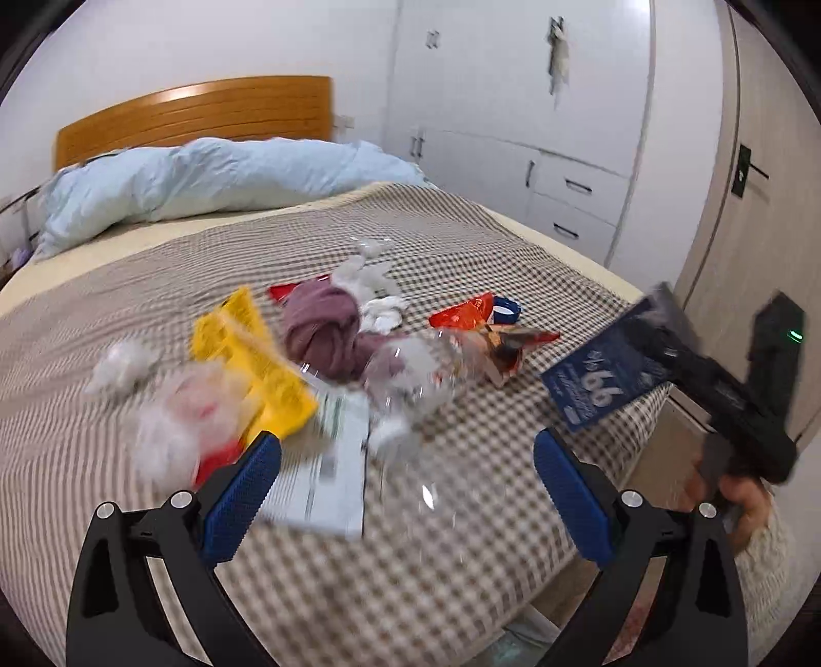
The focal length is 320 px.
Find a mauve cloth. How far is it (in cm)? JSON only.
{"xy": [320, 313], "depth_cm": 25.7}
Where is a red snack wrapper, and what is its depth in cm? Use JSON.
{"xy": [466, 316], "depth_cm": 34.6}
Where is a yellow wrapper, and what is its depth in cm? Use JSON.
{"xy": [232, 334], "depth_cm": 25.4}
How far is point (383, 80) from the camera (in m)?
1.61
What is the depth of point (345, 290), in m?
0.29
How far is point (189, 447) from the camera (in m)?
0.16
